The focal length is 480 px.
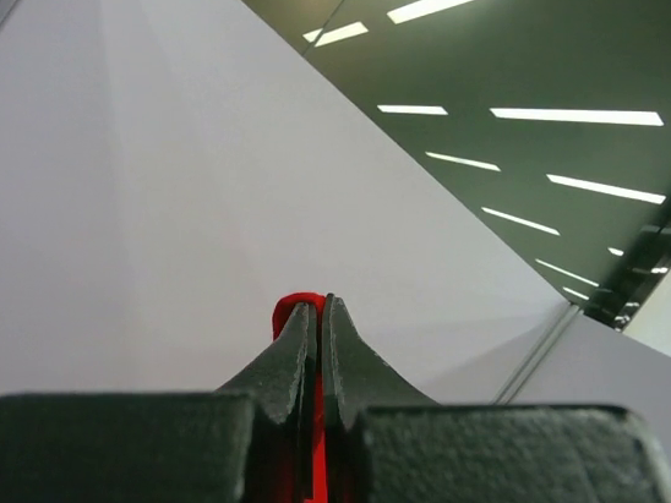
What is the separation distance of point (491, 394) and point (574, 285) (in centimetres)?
274.4

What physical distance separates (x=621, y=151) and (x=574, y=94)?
451 millimetres

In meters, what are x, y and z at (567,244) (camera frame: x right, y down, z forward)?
(1.595, -0.050, 3.315)

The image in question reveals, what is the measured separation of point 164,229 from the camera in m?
0.771

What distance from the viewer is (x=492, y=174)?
3.138m

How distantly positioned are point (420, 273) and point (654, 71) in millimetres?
2195

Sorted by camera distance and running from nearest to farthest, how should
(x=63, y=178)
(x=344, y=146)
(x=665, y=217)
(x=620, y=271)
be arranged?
(x=63, y=178) < (x=344, y=146) < (x=665, y=217) < (x=620, y=271)

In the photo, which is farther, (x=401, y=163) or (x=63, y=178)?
(x=401, y=163)

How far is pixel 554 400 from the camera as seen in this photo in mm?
1052

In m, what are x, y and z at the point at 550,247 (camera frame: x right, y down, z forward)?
(1.529, -0.026, 3.434)

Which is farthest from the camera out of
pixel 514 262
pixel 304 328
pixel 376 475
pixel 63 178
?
pixel 514 262

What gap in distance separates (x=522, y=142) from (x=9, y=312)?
273.8 cm

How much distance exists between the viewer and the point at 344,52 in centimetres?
283.0

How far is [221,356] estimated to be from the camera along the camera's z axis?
871mm

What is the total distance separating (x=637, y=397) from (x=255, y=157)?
85.0 cm

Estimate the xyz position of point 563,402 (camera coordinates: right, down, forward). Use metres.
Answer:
(0.490, 0.324, 1.033)

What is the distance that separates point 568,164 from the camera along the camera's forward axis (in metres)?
2.811

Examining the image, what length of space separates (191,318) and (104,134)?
33.2 centimetres

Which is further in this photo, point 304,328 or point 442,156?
point 442,156

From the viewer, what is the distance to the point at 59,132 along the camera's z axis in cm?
68.0

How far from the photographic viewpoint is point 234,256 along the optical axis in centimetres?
82.3

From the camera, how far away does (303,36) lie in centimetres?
256.6

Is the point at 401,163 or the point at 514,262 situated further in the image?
the point at 514,262
